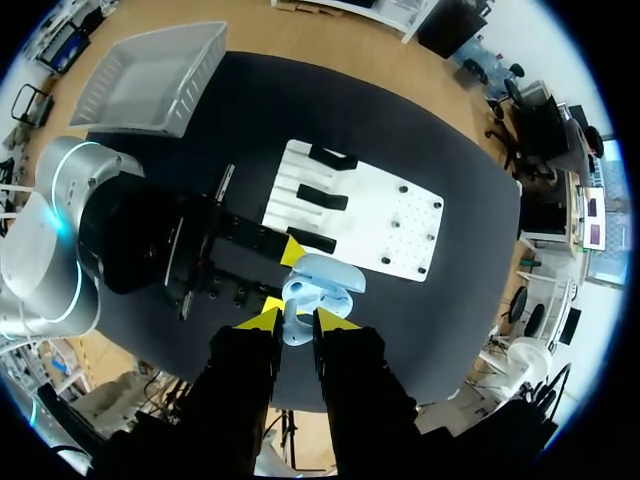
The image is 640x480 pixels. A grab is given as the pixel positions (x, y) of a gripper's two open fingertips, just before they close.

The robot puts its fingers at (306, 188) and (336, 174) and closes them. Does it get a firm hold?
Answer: No

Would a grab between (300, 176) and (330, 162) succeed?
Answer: No

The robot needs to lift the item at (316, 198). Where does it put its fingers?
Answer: [[315, 213], [323, 185]]

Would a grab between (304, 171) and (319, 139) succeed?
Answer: Yes

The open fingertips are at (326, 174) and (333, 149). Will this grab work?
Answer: Yes

